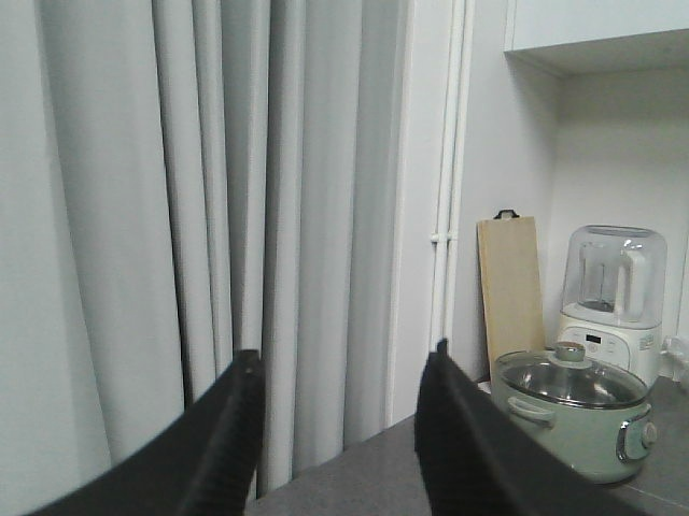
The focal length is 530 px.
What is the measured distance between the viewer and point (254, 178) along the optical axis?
2.350 ft

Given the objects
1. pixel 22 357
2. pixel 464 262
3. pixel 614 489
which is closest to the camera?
pixel 22 357

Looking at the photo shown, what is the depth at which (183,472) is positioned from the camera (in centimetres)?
6.8

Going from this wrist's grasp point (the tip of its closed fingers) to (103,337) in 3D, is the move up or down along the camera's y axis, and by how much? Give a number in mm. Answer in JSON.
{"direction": "down", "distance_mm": 83}

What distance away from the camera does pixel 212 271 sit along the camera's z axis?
683 millimetres

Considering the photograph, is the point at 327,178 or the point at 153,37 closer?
the point at 153,37

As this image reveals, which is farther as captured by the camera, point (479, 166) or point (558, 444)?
point (479, 166)

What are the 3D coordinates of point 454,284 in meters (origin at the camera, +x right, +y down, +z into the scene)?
(0.228, 0.099, 1.104)

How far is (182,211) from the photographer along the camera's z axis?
64.5 centimetres

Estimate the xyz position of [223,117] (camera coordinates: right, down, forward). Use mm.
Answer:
(-155, -151, 677)

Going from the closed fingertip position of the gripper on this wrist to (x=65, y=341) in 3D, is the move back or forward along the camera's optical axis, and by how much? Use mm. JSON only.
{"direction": "forward", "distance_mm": 407}

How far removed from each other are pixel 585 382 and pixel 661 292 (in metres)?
0.443

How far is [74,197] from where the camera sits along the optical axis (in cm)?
57.6

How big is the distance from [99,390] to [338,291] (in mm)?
374

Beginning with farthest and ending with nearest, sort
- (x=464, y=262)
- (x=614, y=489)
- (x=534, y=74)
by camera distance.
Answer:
(x=534, y=74) → (x=464, y=262) → (x=614, y=489)

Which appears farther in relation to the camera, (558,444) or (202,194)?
(558,444)

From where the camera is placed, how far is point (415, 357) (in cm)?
103.7

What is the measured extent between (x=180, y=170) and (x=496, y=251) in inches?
31.70

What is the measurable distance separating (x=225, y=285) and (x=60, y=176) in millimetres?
243

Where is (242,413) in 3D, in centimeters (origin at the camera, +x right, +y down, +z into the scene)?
(-1.7, 2.9, 8.7)

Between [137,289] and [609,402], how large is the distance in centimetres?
72.0

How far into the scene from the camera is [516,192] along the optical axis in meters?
1.304

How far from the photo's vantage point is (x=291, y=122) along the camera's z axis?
753 mm

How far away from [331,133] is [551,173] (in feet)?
2.797

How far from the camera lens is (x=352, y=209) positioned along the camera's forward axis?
864 mm

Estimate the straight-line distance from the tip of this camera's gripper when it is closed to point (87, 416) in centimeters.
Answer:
53.2

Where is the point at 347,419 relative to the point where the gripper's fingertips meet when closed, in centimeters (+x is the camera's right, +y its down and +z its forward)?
(0.4, 28.9, 81.7)
